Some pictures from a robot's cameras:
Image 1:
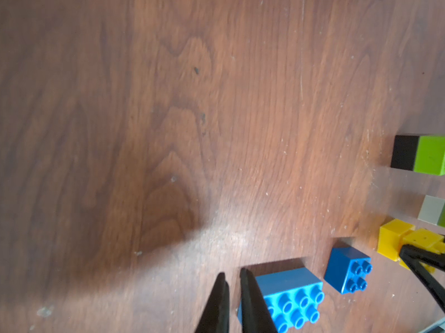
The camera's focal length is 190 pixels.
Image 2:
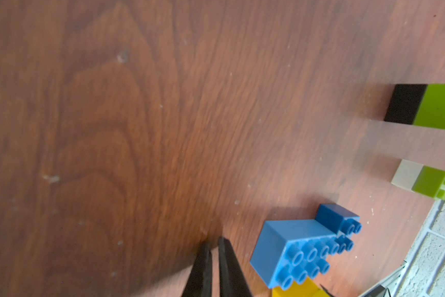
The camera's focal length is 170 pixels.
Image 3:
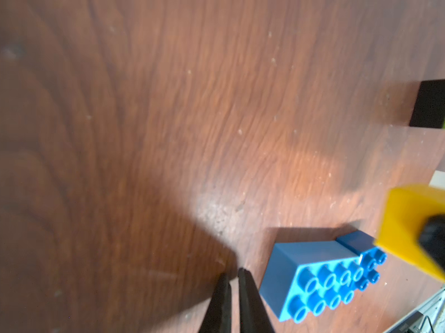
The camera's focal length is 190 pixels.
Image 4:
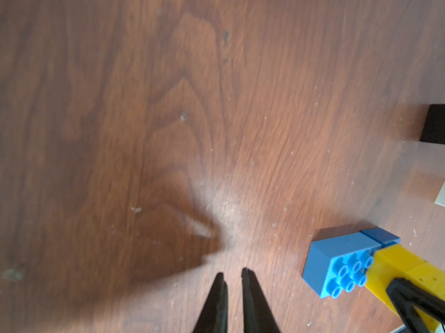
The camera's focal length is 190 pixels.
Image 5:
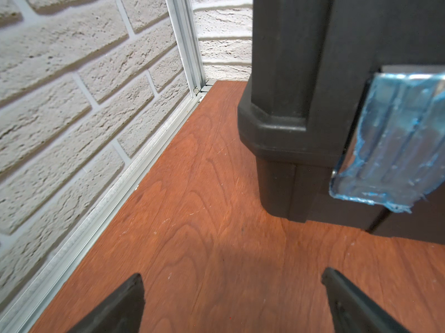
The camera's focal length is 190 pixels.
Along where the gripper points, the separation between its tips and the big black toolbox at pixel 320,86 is 23 mm.
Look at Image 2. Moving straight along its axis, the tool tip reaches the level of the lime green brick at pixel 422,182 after 94 mm.
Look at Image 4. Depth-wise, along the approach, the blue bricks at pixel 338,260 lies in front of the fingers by 29 mm.
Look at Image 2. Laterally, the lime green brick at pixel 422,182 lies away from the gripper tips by 233 mm to the right.
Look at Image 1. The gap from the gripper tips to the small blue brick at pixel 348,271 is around 122 mm.
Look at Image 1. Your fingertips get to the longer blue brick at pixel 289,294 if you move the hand 37 mm to the right, 49 mm down and 20 mm forward.
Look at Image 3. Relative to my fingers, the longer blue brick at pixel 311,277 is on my right.
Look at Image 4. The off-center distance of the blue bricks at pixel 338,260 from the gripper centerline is 72 mm to the right.
